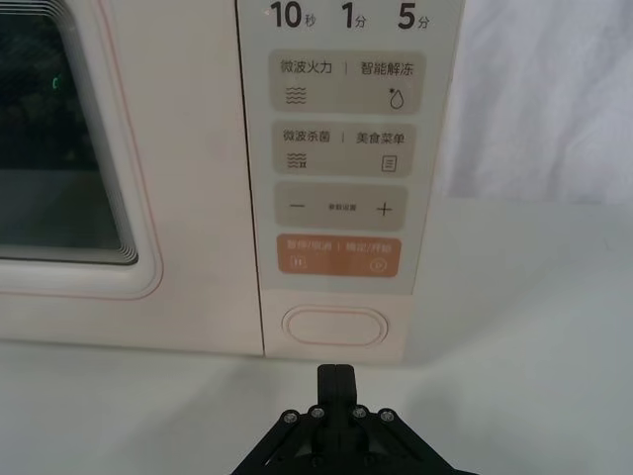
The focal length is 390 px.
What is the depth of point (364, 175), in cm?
16.7
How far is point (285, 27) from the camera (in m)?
0.14
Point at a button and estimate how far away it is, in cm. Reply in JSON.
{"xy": [313, 326], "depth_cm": 21.5}
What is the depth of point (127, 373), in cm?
23.5
